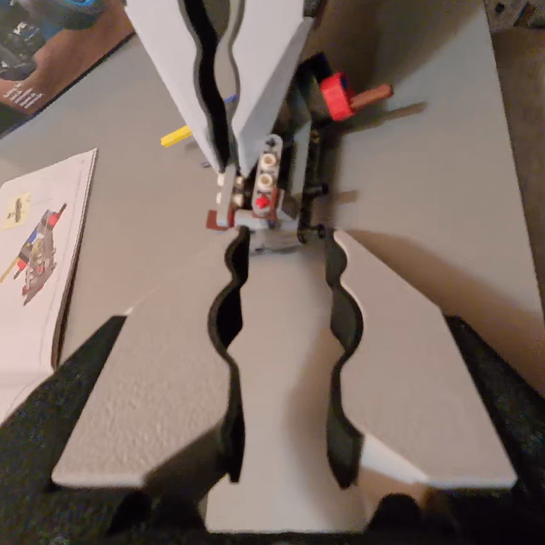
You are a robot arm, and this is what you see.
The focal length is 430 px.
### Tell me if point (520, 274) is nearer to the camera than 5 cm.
no

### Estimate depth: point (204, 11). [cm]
14.8 cm

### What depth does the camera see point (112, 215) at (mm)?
243 mm

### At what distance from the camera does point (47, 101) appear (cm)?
31.5 cm

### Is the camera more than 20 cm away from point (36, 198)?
yes

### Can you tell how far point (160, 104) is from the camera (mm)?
247 mm

